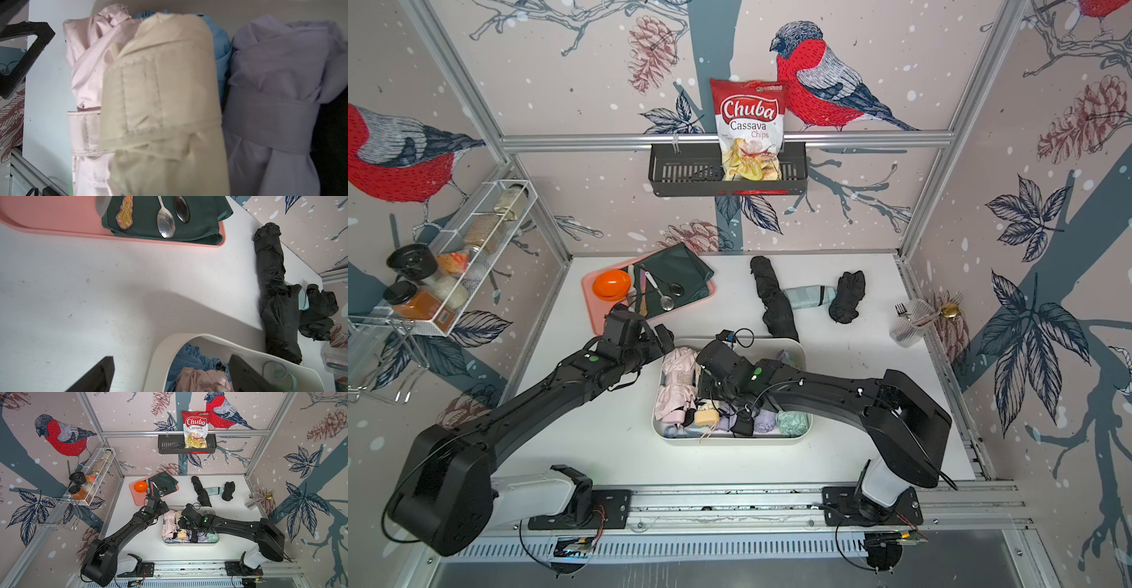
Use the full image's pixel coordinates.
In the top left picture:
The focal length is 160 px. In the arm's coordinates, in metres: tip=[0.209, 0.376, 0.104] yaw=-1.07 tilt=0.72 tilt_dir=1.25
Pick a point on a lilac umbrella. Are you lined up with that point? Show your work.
Lilac umbrella: pixel (275, 78)
Where the gripper would land if lowered straight down: (192, 153)
Error right in the picture ≈ 0.054 m
Error up in the picture ≈ 0.053 m
Picture right, in the arm's axes = (cos(yaw), sin(yaw)) = (cos(-1.07), sin(-1.07)) = (0.480, -0.877)
Picture up, in the arm's axes = (-sin(yaw), cos(yaw)) = (0.877, 0.480)
Move = error right × picture right + error up × picture up = 0.054 × (0.480, -0.877) + 0.053 × (0.877, 0.480) = (0.072, -0.022) m
New position = tip + move = (0.209, 0.376) + (0.072, -0.022) = (0.281, 0.354) m
Distance to move = √(0.072² + (-0.022)²) = 0.075 m
Lined up (within 0.02 m)? 0.075 ≥ 0.02, so no
